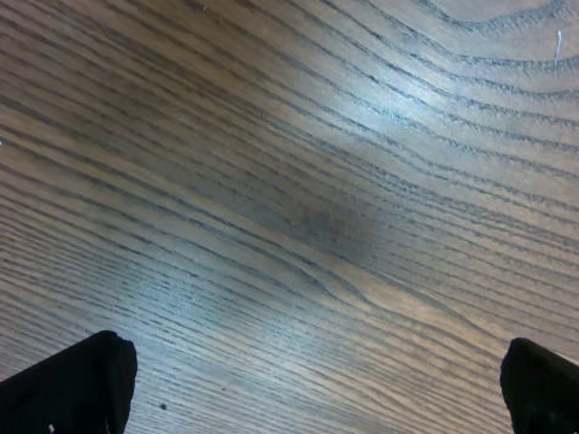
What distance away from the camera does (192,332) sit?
0.175 metres

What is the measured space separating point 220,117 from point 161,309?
85 mm

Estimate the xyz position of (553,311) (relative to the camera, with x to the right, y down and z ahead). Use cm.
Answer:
(12.1, 4.4, 17.2)

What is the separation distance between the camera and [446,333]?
0.175m

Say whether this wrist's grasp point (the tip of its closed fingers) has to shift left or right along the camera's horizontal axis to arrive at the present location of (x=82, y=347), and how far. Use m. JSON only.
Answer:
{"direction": "left", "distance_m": 0.049}

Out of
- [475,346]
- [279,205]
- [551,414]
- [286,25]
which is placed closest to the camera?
[551,414]

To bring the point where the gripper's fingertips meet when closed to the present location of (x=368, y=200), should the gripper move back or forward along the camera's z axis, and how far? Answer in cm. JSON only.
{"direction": "forward", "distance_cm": 6.0}

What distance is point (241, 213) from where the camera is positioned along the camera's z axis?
15.7 centimetres

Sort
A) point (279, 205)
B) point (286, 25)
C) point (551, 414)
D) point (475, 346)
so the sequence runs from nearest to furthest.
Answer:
point (551, 414) → point (286, 25) → point (279, 205) → point (475, 346)

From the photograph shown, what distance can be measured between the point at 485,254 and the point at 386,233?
0.045 m

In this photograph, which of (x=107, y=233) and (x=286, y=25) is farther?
(x=107, y=233)

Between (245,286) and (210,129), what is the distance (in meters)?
0.066

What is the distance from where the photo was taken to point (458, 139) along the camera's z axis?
0.146 metres

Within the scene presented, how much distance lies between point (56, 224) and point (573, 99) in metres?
0.206

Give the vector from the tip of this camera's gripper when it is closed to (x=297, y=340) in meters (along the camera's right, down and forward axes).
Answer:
(-0.001, 0.022, 0.081)

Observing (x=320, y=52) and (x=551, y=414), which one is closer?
(x=551, y=414)

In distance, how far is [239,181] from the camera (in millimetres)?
152

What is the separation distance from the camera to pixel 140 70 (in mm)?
139

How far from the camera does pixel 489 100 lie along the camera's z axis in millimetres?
142

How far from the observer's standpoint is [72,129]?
146 millimetres

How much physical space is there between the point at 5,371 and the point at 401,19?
22.1 cm

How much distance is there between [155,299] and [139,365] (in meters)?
0.036

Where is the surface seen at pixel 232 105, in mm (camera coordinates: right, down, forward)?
(-21, -40, 143)

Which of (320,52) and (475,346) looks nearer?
(320,52)

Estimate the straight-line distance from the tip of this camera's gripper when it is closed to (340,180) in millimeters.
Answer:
76

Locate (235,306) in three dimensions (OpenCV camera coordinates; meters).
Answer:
(-0.023, 0.039, 0.170)

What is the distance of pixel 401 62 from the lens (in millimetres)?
138
